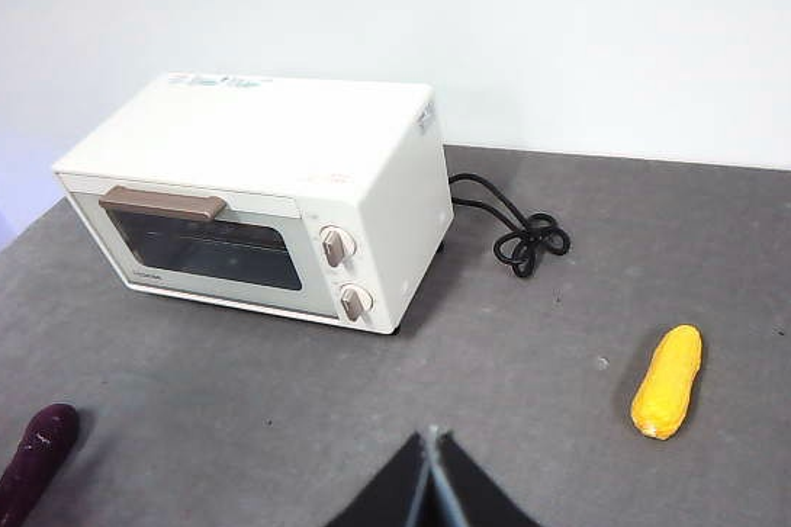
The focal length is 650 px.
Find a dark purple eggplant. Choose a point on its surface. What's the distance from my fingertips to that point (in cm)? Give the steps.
Where the fingertips would meet: at (434, 447), depth ≈ 13.4 cm
Dark purple eggplant: at (51, 433), depth ≈ 65.8 cm
Forward = object depth − fingertip depth = 65.8 − 13.4 = 52.4 cm
Right of the fingertips ≈ -38.4 cm
Down from the fingertips ≈ 8.6 cm
Straight-line distance = √(forward² + right² + down²) = √(52.4² + (-38.4)² + 8.6²) = 65.5 cm
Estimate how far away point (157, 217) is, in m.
0.69
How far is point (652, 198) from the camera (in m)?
0.84
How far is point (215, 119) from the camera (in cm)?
70.3
